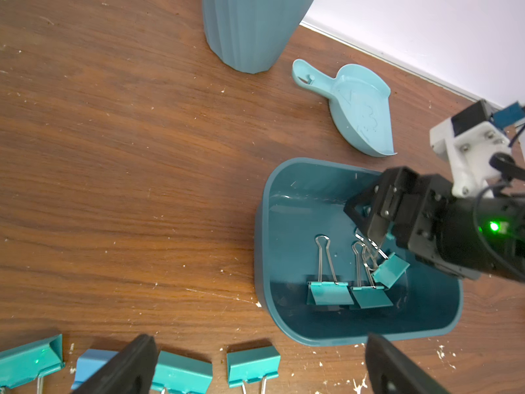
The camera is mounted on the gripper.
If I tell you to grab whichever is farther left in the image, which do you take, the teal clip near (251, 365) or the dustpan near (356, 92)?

the teal clip

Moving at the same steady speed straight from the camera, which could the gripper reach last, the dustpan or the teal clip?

the dustpan

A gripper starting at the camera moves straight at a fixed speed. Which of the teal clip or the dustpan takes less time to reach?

the teal clip

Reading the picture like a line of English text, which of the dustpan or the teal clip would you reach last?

the dustpan

